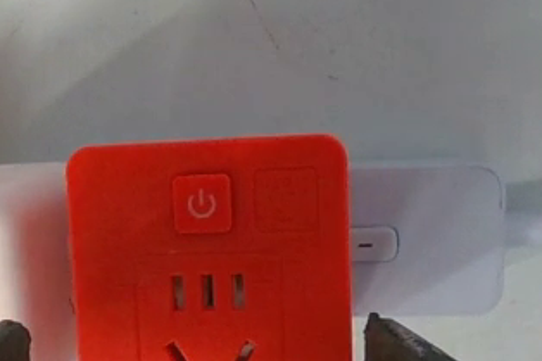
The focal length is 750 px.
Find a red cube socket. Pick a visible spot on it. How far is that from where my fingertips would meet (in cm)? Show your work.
Where the fingertips would meet: at (196, 332), depth ≈ 14.9 cm
Red cube socket: at (211, 218), depth ≈ 15.2 cm
Ahead = object depth - fingertip depth = 15.2 - 14.9 = 0.3 cm
Right of the fingertips ≈ 0.3 cm
Down from the fingertips ≈ -2.3 cm
Straight-line distance = √(ahead² + right² + down²) = √(0.3² + 0.3² + (-2.3)²) = 2.3 cm
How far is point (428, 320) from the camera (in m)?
0.24
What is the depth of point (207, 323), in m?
0.16
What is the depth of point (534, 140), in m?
0.22
